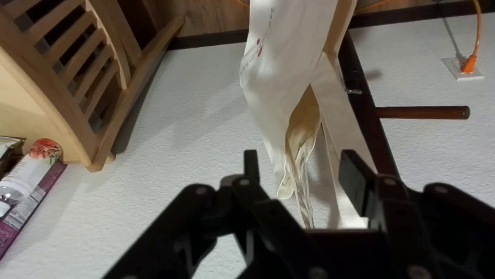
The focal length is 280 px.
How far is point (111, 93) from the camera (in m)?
0.85
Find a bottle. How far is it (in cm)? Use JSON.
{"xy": [19, 182], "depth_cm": 65.5}
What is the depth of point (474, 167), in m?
0.62
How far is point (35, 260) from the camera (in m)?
0.63
